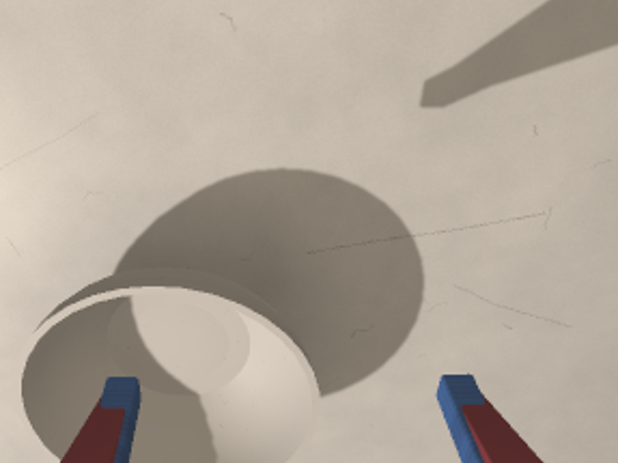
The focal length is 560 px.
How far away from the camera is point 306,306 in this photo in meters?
0.242

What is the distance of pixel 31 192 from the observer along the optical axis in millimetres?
204

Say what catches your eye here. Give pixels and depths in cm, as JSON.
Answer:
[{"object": "bowl", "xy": [190, 375], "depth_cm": 25.1}]

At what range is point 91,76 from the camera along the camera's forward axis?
0.186 m

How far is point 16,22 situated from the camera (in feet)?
0.575

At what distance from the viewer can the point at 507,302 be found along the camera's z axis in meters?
0.250

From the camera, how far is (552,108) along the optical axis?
209 mm

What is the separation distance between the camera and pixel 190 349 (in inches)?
9.58

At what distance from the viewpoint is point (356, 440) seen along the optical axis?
28.7cm
